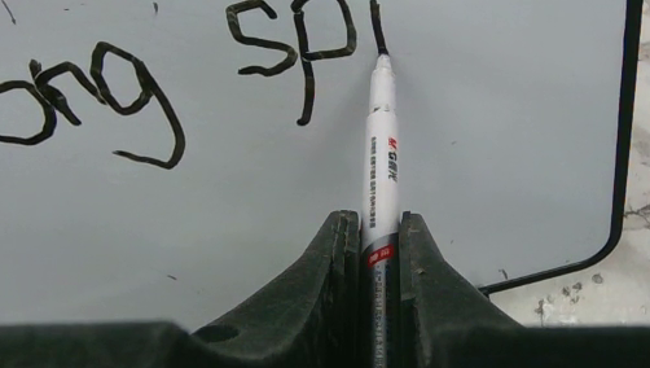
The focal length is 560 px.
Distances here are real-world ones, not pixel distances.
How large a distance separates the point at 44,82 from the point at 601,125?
0.203m

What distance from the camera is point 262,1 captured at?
0.178m

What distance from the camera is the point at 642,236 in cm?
28.9

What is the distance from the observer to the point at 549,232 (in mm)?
251

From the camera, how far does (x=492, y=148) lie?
0.219 meters

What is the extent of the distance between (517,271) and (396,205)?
0.506 feet

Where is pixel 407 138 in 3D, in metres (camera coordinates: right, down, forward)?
(0.032, -0.018, 0.213)

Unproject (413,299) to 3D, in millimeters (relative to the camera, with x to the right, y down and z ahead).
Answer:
(14, 18, 87)

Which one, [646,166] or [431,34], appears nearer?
[431,34]

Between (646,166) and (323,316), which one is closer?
(323,316)

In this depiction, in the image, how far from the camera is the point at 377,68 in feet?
0.614

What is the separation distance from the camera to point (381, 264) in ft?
0.353

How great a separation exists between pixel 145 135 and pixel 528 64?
139 mm

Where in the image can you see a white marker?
(382, 144)

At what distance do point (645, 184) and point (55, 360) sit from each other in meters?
0.324

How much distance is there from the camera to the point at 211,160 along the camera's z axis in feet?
0.700

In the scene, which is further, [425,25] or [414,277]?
[425,25]

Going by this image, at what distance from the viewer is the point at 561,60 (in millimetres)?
195
